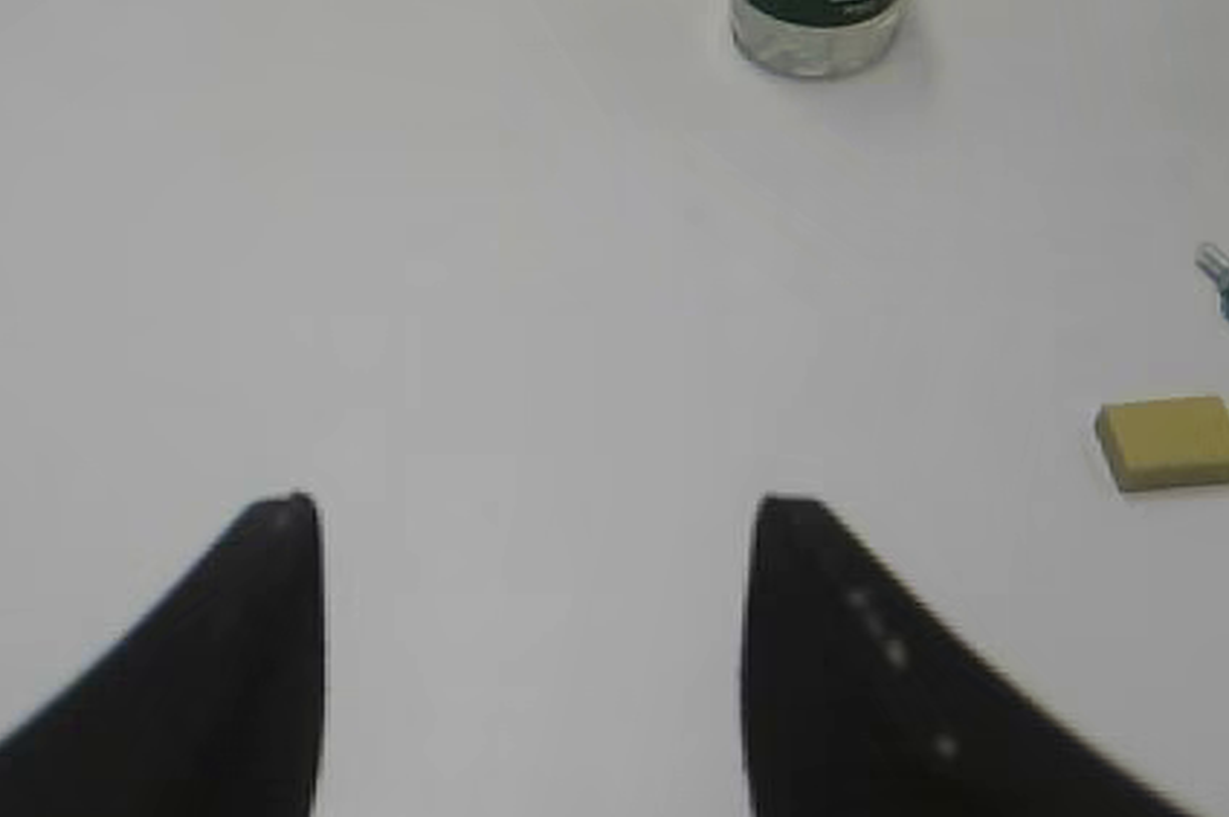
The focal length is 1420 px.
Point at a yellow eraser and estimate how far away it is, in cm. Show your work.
Pixel: (1157, 441)
Endpoints: (1168, 401), (1176, 485)
Size in pixels = sqrt((1176 - 1168)**2 + (485 - 401)**2) = 84 px
Actual size ~ 2.2 cm
Depth = focal length * actual size / size in pixels = 1420 * 2.2 / 84 = 37.2 cm
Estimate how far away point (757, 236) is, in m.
0.448
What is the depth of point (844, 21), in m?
0.471
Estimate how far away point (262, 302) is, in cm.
44.1
